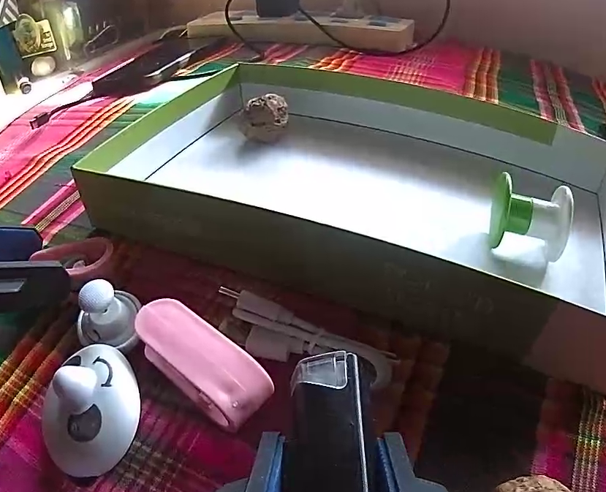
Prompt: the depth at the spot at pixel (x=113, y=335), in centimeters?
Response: About 14.3 centimeters from the camera.

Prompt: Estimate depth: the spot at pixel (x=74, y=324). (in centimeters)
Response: Estimated at 16.4 centimeters.

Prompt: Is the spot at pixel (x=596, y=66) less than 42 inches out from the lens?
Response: yes

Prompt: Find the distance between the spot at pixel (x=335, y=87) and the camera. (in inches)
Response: 10.5 inches.

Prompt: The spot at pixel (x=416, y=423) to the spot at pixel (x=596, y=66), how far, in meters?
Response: Around 0.525 meters.

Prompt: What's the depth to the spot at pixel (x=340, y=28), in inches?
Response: It's 17.0 inches away.

